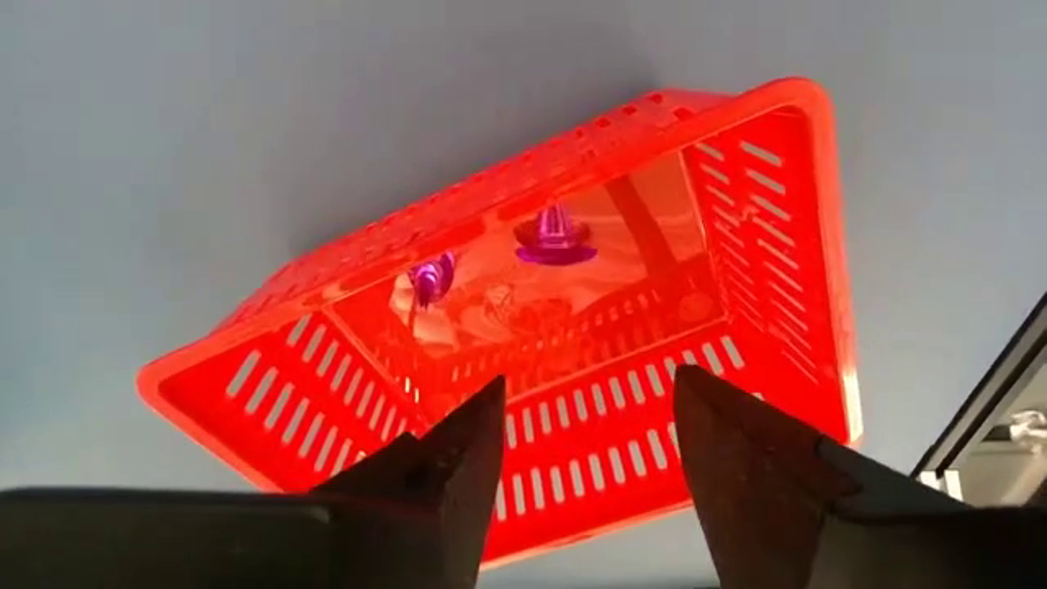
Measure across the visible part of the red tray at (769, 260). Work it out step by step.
True span ≈ 14.7 cm
Edges: (232, 467), (843, 233)
Apparent span = √((843 − 232)² + (467 − 233)²) = 654 px
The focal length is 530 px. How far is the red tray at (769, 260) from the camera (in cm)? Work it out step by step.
Distance = focal length × true span ÷ apparent span = 530 × 14.7 ÷ 654 = 11.9 cm
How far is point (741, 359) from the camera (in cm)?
17.2
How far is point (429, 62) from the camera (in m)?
0.136
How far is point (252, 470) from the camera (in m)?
0.131
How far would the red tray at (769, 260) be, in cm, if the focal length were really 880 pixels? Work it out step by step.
Distance = focal length × true span ÷ apparent span = 880 × 14.7 ÷ 654 = 19.8 cm
